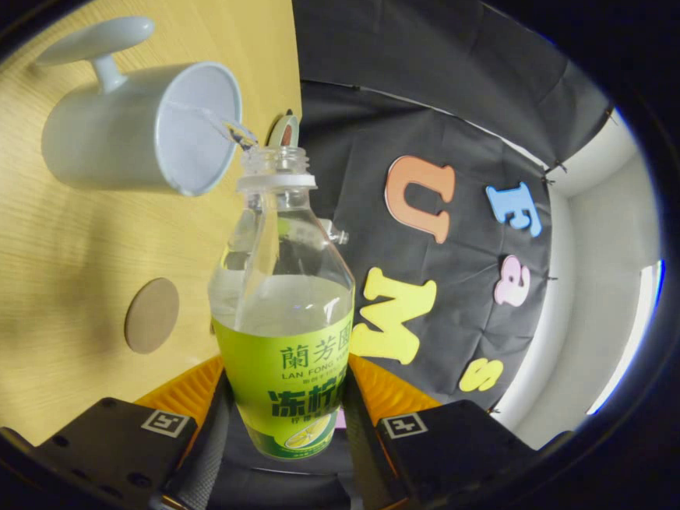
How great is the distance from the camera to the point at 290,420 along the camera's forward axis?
94 millimetres

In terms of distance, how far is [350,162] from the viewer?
30.20 inches

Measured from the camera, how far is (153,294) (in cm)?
25.5

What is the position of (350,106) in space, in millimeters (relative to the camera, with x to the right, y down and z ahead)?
(69, -625, 771)

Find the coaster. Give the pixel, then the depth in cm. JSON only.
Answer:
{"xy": [152, 314], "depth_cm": 26.1}

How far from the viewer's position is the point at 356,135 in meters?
0.771

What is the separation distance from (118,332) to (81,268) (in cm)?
11.5

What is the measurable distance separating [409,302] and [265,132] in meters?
0.713

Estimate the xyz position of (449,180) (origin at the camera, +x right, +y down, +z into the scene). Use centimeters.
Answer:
(42.2, -31.3, 83.9)

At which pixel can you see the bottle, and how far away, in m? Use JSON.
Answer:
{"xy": [284, 313], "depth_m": 0.084}

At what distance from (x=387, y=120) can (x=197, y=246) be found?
81.5cm

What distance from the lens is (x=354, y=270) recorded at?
0.768 meters

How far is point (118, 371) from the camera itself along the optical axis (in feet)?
0.590

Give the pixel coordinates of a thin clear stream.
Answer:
(222, 126)

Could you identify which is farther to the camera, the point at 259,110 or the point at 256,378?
the point at 259,110

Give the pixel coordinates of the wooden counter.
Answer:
(19, 266)

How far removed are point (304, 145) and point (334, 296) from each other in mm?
783

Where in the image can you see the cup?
(136, 134)

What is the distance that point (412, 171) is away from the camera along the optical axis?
80.9cm

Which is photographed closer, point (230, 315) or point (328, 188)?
point (230, 315)

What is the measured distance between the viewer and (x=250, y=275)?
0.283ft

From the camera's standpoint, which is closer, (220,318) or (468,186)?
(220,318)
